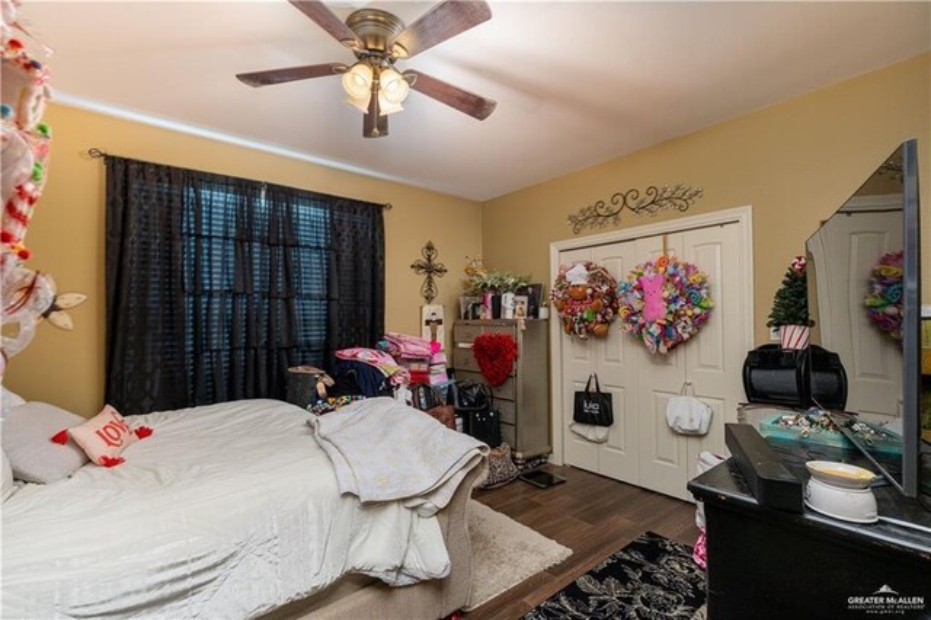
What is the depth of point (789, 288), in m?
2.115
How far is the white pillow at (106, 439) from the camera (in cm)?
162.1
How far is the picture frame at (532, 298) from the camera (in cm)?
368.6
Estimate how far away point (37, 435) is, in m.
1.450
